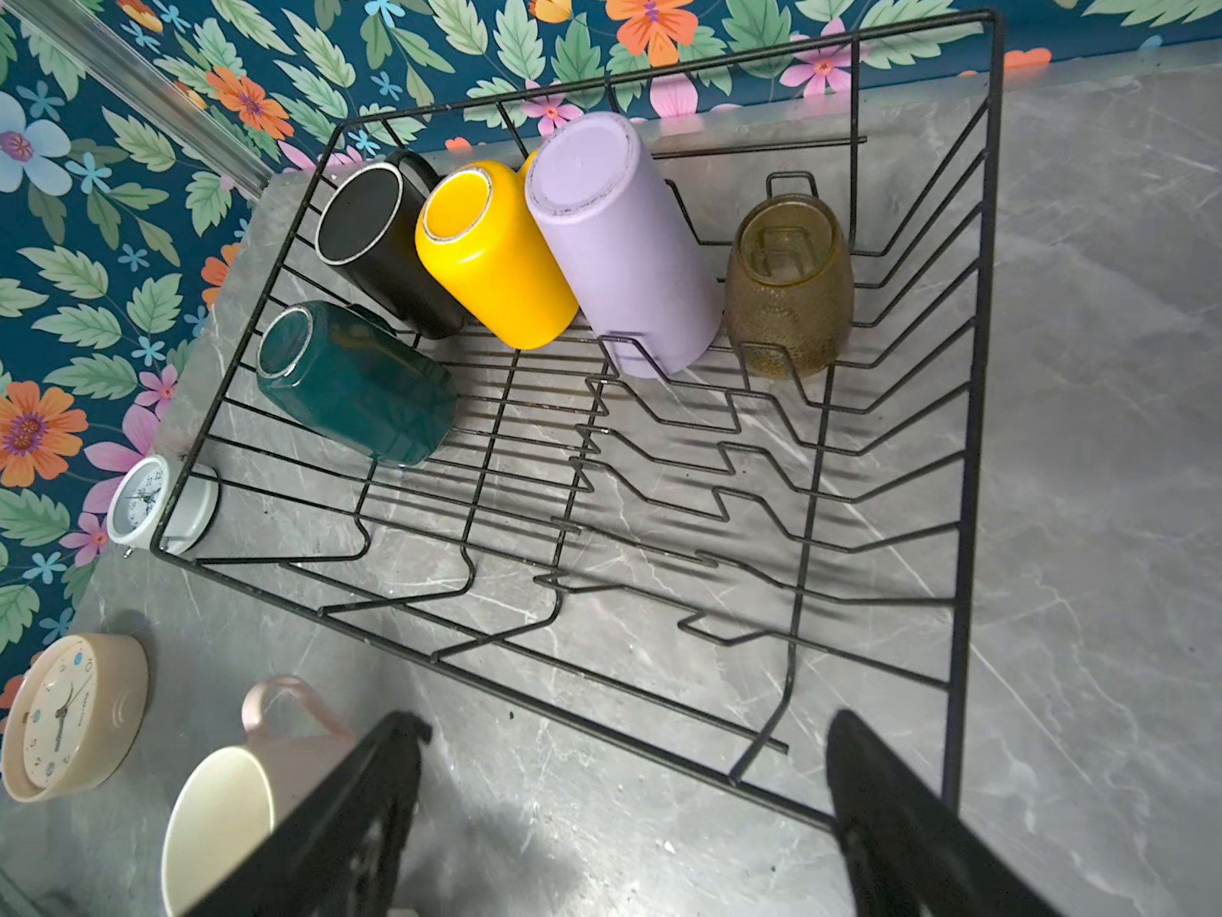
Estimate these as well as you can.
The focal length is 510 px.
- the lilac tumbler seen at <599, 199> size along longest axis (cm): 14.1
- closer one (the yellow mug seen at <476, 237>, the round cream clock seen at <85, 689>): yellow mug
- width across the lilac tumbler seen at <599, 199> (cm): 6.6
